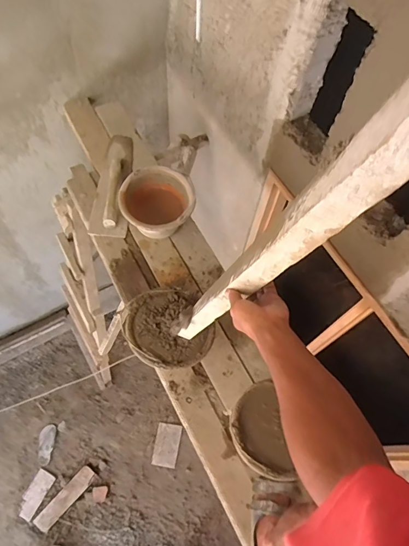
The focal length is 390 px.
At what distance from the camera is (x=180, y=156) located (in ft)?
5.818

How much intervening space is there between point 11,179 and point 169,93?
0.934 metres

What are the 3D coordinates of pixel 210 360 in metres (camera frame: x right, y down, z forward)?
(0.019, 0.284, 1.285)

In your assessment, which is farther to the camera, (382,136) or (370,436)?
(370,436)

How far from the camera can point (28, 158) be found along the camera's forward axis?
201.0 cm

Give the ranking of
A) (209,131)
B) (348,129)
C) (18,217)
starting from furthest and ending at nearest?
(18,217), (209,131), (348,129)

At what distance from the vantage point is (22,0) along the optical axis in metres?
1.444

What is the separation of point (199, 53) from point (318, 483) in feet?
5.436

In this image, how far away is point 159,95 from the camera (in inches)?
79.60

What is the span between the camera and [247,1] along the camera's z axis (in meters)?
1.192

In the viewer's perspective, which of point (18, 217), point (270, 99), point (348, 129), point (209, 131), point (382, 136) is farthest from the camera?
point (18, 217)

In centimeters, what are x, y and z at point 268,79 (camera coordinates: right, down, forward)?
(20.3, -61.8, 125.8)

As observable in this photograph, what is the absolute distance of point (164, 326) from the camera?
1152 mm

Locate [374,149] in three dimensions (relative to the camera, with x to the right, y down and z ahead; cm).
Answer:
(12.3, -8.9, 28.5)

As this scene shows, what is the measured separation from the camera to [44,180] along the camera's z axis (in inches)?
84.91

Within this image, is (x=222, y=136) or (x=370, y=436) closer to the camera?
(x=370, y=436)

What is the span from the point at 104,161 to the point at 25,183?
2.301 feet

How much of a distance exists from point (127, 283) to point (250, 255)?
901 millimetres

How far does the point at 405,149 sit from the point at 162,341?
0.948m

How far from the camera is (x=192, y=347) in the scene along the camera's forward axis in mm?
1139

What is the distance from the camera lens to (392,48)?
81.2 cm

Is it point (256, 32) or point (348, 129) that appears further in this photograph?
point (256, 32)

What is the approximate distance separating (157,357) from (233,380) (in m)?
0.289
